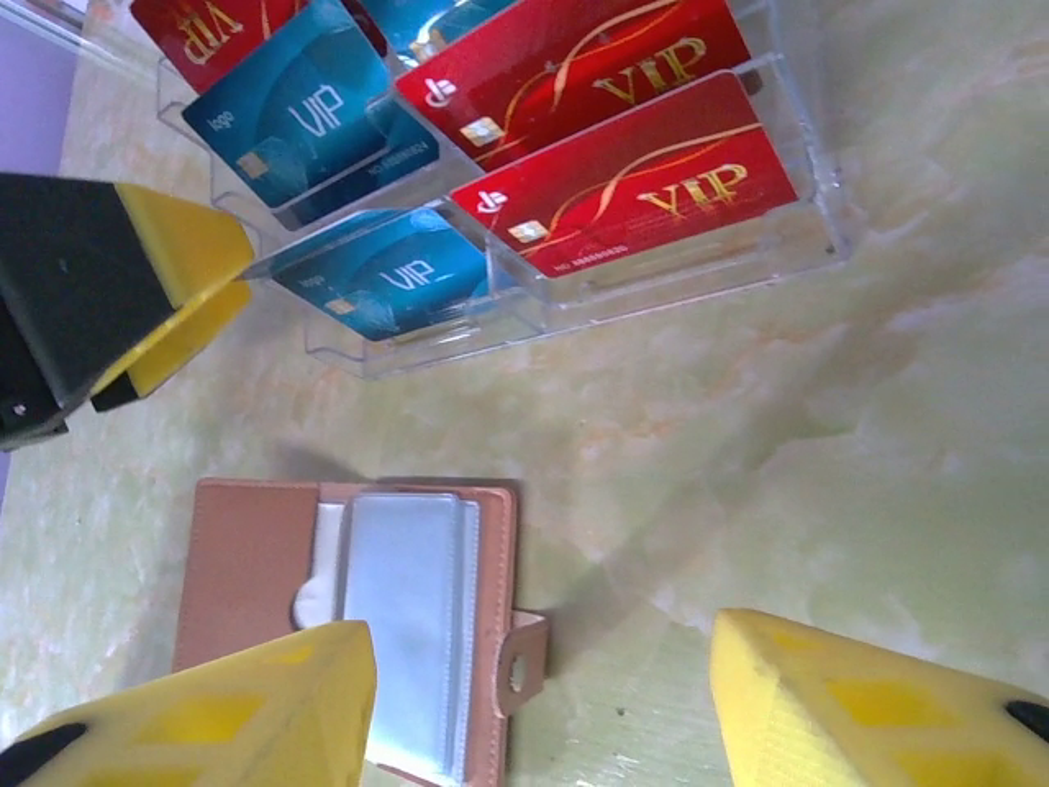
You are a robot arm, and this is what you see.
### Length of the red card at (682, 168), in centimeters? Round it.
8

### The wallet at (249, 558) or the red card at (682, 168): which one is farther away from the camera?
wallet

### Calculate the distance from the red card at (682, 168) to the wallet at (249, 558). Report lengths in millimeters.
242

